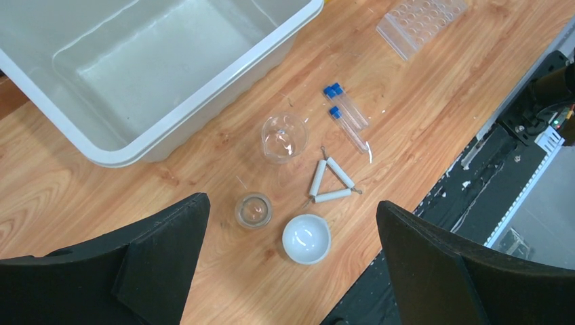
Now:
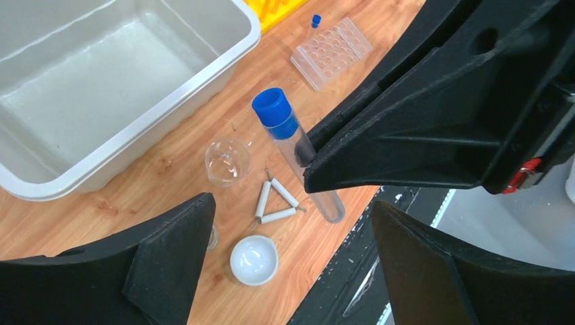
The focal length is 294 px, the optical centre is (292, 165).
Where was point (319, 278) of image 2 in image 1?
[372, 263]
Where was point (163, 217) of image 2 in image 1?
on the gripper
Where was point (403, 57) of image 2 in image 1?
moved
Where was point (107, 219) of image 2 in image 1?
[169, 188]
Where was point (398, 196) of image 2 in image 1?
[465, 183]
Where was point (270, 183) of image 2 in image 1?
[326, 161]
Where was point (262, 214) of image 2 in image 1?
[316, 194]
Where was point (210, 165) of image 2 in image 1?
[266, 140]
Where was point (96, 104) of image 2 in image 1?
[161, 78]
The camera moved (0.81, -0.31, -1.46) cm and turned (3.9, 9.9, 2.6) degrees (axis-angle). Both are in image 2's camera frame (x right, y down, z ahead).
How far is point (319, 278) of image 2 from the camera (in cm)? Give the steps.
In image 1: (372, 263)
Lens distortion: small
Without the rotation = (372, 263) rotated by (-3.9, -9.9, -2.6) degrees = (325, 280)
Shift in x = 325 − 319 = 6 px, too small to triangulate
Estimated depth ≈ 43.6 cm
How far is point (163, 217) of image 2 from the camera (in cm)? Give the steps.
In image 1: it moves with the camera, so can't triangulate
Estimated depth ≈ 10.8 cm
